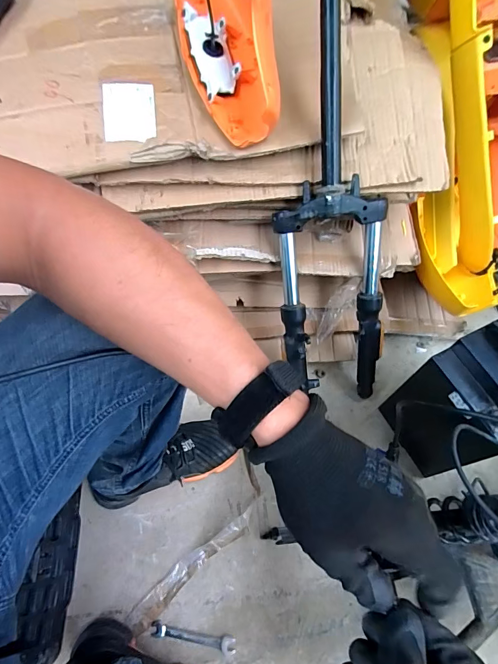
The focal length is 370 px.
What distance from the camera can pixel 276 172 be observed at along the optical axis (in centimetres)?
58.4

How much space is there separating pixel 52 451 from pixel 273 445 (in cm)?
24.0

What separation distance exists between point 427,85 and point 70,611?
1008 millimetres

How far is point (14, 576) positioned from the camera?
34.8 centimetres

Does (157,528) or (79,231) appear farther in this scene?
(157,528)

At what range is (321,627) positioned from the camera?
0.539 meters

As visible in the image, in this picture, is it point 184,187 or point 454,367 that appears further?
point 184,187

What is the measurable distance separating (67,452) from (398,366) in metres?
0.669

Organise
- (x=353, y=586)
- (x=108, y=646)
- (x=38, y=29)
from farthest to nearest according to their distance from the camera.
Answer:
(x=38, y=29)
(x=108, y=646)
(x=353, y=586)

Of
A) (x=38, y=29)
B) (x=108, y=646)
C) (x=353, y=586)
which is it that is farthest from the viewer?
(x=38, y=29)

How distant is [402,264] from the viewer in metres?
0.669

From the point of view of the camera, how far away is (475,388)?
1.623ft

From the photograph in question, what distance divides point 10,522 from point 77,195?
31.3 cm

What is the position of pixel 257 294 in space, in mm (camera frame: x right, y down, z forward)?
(17, -65, 753)

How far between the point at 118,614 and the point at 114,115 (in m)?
0.764

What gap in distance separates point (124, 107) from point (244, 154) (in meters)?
0.180

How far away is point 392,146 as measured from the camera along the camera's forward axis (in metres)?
0.600

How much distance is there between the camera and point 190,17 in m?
0.567

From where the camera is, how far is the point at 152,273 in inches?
8.98

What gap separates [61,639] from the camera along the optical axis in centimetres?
52.4

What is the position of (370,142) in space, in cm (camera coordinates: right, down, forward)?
(18.6, -27.8, 59.9)

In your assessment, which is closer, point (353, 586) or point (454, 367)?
point (353, 586)

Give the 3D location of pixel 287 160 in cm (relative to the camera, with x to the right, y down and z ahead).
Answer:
(5.6, -24.4, 57.9)
